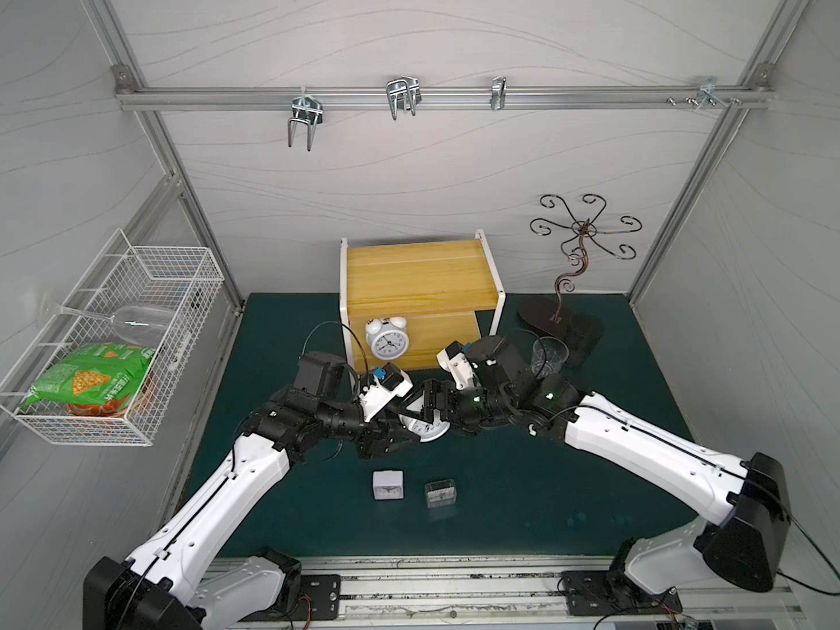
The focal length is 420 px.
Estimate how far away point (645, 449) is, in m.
0.476
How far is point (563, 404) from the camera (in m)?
0.534
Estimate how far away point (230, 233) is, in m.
1.082
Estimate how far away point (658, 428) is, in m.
0.494
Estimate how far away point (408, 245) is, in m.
0.878
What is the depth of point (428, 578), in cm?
77.9
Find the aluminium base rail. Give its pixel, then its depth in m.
(567, 590), 0.746 m
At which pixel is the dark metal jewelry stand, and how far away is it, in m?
(580, 333), 1.006 m
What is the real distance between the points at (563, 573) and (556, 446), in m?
0.388
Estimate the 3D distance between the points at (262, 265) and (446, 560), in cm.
87.7
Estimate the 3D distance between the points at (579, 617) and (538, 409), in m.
0.466
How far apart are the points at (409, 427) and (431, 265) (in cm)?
33.0
